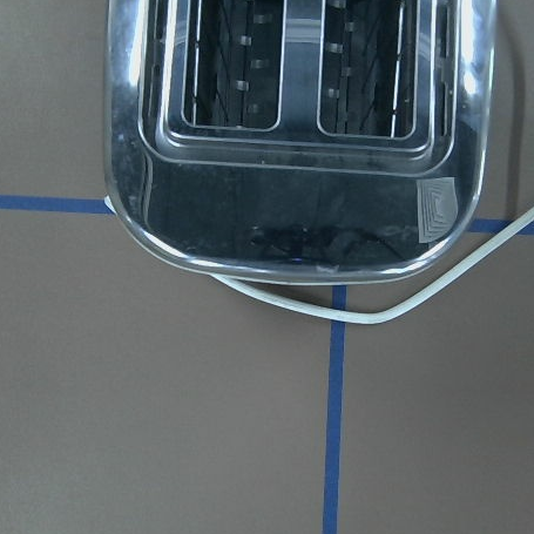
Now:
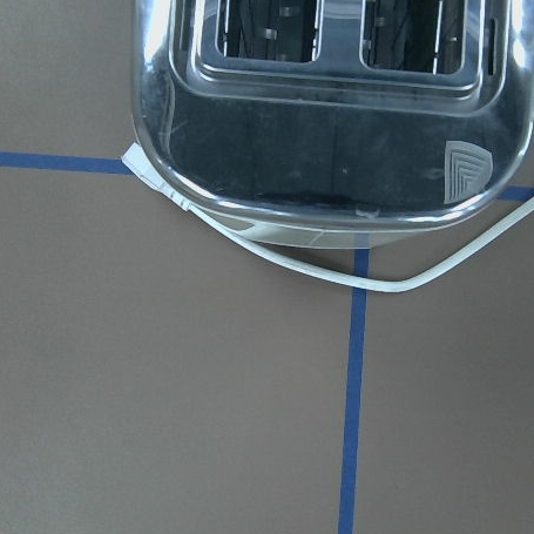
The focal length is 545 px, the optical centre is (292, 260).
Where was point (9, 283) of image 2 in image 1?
out of view
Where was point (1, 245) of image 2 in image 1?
out of view
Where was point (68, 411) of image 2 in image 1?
[55, 446]
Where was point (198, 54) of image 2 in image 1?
[166, 122]
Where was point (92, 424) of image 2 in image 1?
[78, 458]
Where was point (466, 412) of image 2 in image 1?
[443, 439]
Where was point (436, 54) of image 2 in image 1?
[394, 111]
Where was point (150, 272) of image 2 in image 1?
[134, 309]
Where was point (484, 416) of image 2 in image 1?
[460, 443]
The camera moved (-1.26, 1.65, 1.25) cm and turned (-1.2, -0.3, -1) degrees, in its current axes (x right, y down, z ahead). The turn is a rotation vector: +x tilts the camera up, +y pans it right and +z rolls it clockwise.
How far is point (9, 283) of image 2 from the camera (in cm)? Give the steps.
Match in image 1: out of view, so can't triangulate
Estimated depth ≈ 37.8 cm
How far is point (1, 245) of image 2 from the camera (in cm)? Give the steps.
Match in image 1: out of view, so can't triangulate
Estimated depth ≈ 37.9 cm
